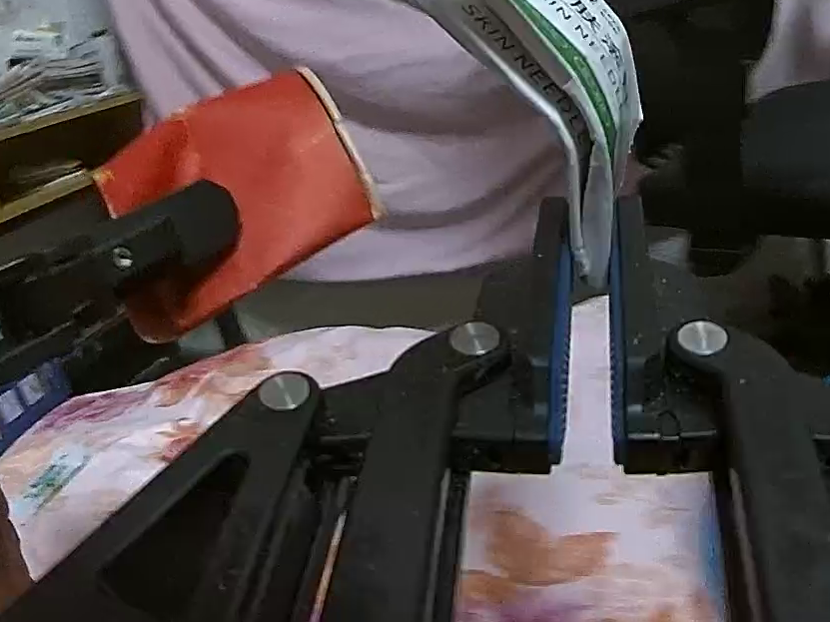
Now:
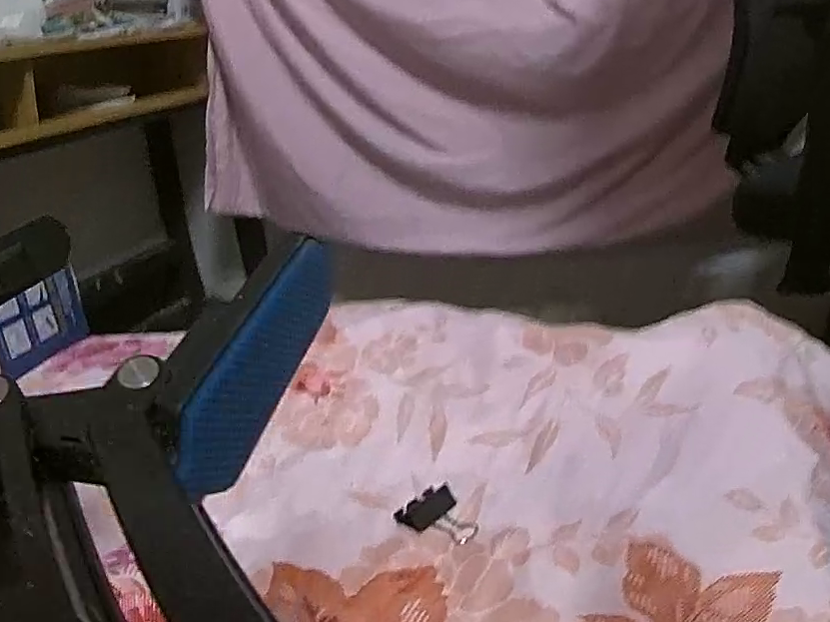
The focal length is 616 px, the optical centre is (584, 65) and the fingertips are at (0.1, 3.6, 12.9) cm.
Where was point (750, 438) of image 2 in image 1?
[598, 418]
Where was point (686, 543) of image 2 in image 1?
[537, 509]
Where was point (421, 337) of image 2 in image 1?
[336, 357]
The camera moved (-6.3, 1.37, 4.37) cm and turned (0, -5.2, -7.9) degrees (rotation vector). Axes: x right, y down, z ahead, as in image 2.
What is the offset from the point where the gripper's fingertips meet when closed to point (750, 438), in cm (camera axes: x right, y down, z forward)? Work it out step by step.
In image 1: (598, 418)
Lens distortion: too large to triangulate
Estimated depth ≈ 22.1 cm
Right of the camera ≈ 7.1 cm
Down from the camera ≈ 16.0 cm
From the fingertips = (right, down, depth) - fingertips = (7.1, 16.0, 22.1) - (0.1, 3.6, 12.9) = (7.0, 12.4, 9.2) cm
Would the fingertips close on that exact spot? no
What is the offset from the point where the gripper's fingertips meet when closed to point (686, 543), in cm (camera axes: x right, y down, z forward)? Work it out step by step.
In image 1: (537, 509)
Lens distortion: too large to triangulate
Estimated depth ≈ 17.1 cm
Right of the camera ≈ 3.7 cm
Down from the camera ≈ 17.4 cm
From the fingertips = (right, down, depth) - fingertips = (3.7, 17.4, 17.1) - (0.1, 3.6, 12.9) = (3.6, 13.8, 4.2) cm
Would the fingertips close on that exact spot? no
